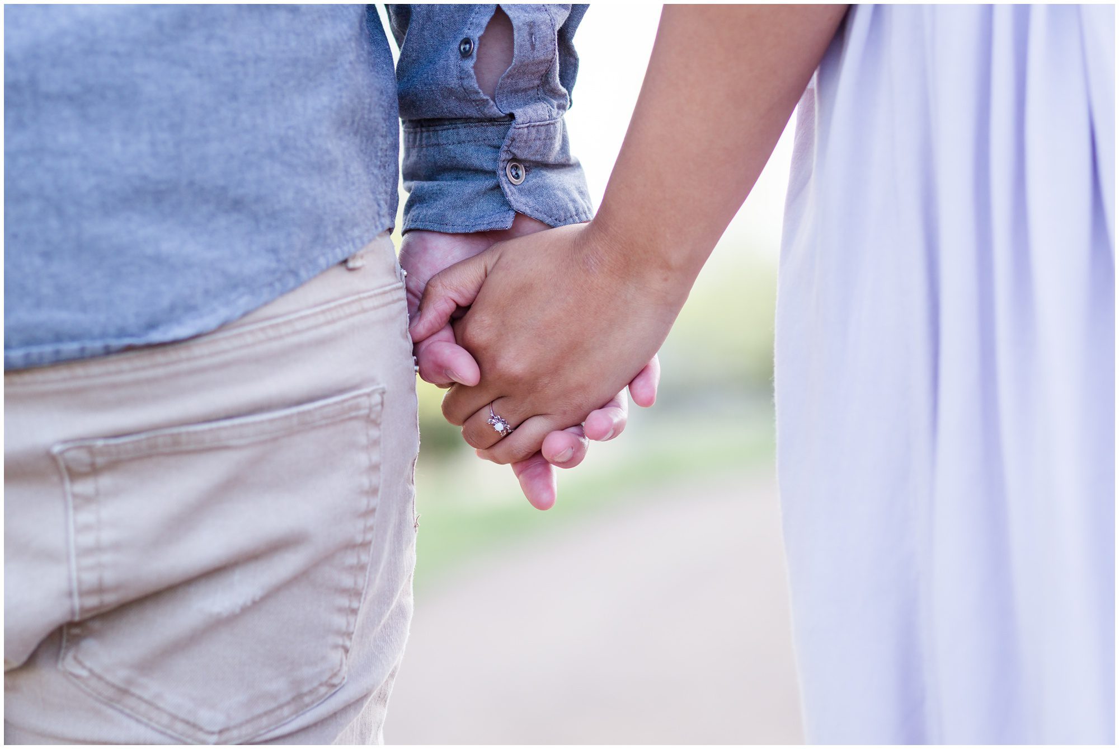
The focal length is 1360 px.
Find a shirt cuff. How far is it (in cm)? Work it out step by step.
Pixel: (490, 176)
Edges: (403, 173), (584, 178)
Apparent size = sqrt((584 - 403)^2 + (178 - 173)^2) = 181 px
Physical size ≈ 9.0 cm
Depth = focal length * physical size / apparent size = 1360 * 9.0 / 181 = 67.6 cm
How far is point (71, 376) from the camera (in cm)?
48.8
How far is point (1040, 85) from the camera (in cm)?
48.8
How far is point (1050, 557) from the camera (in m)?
0.484
